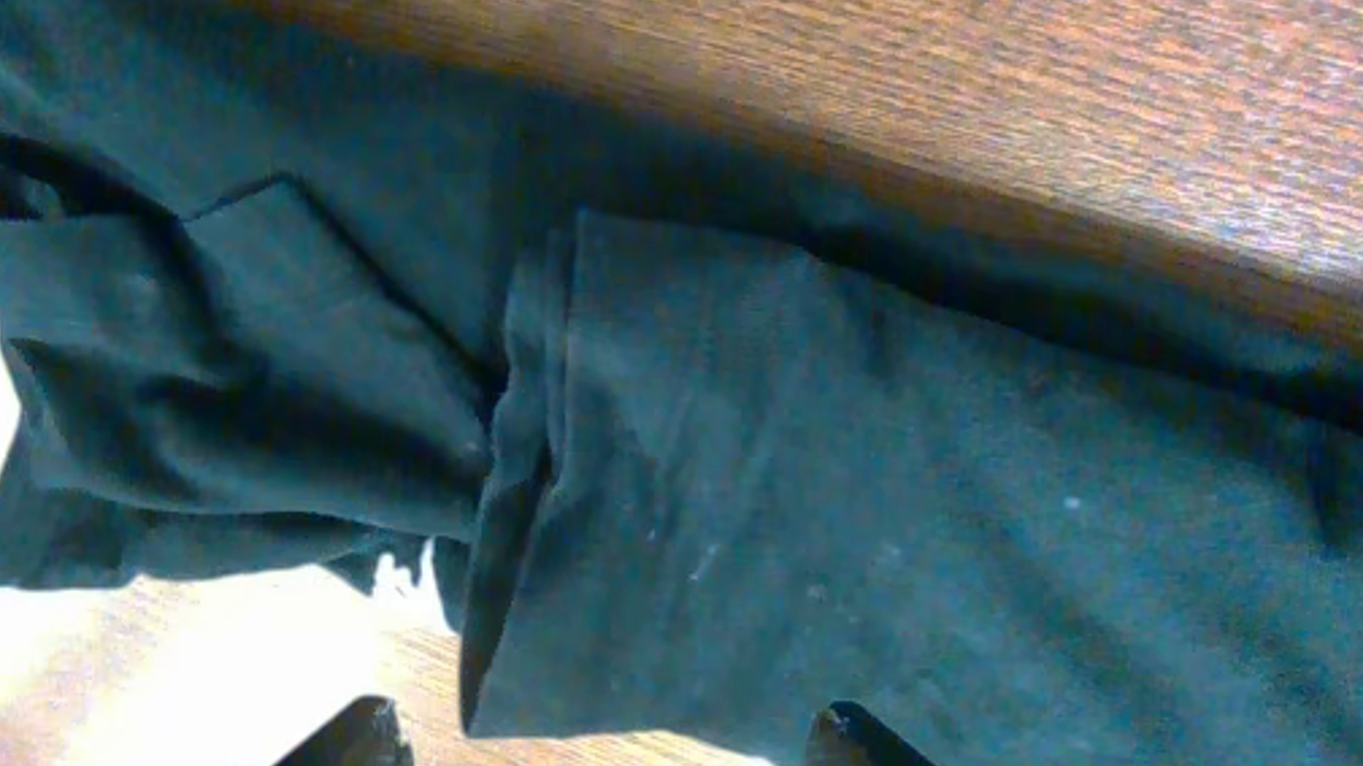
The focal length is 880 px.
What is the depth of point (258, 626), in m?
0.253
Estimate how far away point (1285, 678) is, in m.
0.147
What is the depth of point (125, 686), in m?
0.281
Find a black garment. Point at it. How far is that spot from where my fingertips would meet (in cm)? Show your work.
Where the fingertips would meet: at (601, 744), depth: about 9.5 cm
Black garment: at (807, 496), depth: about 16.1 cm
Forward = object depth - fingertip depth = 16.1 - 9.5 = 6.6 cm
Right of the fingertips: about 3.7 cm
Down from the fingertips: about -2.1 cm
Distance = sqrt(forward^2 + right^2 + down^2) = sqrt(6.6^2 + 3.7^2 + (-2.1)^2) = 7.9 cm
